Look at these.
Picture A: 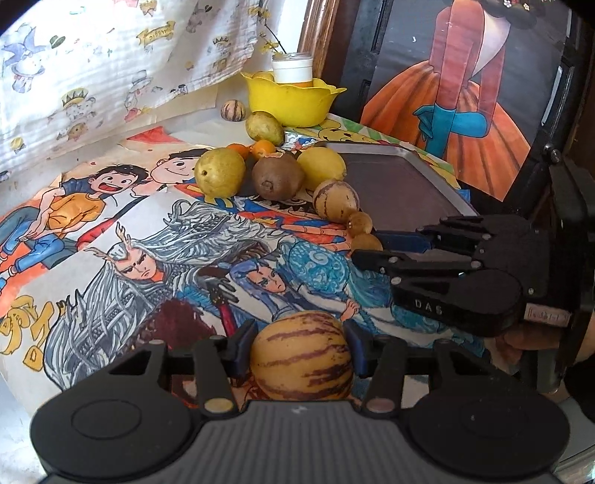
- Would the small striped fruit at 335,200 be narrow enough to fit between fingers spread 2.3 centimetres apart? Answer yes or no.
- No.
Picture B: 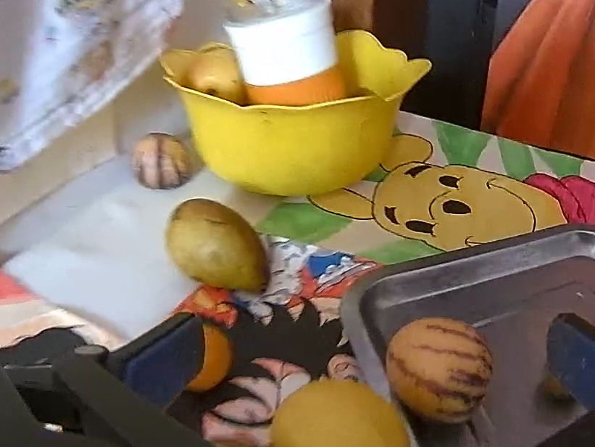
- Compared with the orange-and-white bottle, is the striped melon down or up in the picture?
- Down.
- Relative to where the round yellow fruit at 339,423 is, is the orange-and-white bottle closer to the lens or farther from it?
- Farther.
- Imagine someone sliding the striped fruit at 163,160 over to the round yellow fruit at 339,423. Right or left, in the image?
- Right.
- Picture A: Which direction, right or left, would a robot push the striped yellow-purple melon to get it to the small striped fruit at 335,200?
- Right.
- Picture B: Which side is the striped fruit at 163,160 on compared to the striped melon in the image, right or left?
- Left.
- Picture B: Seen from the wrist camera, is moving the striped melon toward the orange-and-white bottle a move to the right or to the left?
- Left.
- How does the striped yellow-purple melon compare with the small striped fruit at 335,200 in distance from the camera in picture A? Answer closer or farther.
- Farther.
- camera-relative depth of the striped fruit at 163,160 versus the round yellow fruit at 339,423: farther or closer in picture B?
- Farther.
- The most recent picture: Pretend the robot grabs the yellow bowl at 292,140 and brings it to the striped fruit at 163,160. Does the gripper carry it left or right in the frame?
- Left.
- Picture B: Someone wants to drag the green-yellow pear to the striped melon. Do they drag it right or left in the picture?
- Right.
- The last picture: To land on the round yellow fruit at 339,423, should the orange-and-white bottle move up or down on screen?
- Down.
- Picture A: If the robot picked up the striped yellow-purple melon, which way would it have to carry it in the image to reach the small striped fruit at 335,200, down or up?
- Down.
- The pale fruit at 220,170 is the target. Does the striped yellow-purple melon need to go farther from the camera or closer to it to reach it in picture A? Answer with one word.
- Closer.
